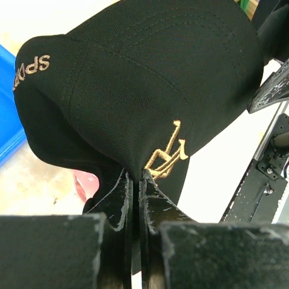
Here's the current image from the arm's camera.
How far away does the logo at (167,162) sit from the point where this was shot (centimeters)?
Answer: about 15.7 cm
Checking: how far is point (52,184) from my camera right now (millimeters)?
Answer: about 476 mm
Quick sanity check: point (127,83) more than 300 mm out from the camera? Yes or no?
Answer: no
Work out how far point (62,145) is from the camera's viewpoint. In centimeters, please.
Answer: about 14.6 cm
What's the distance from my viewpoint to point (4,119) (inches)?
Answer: about 18.8 in
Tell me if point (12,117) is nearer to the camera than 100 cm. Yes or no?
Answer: yes
